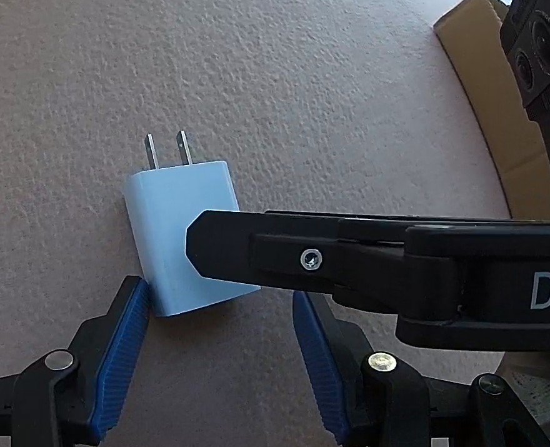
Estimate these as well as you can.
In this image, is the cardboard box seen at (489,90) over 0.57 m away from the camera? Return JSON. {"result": false}
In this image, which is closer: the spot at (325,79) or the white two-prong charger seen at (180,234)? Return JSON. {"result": "white two-prong charger seen at (180,234)"}
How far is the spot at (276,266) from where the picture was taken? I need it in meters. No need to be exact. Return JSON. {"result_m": 0.10}
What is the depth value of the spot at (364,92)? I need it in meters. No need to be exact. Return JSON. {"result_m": 0.22}
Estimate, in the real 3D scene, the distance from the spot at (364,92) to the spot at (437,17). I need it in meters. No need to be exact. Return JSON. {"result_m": 0.20}
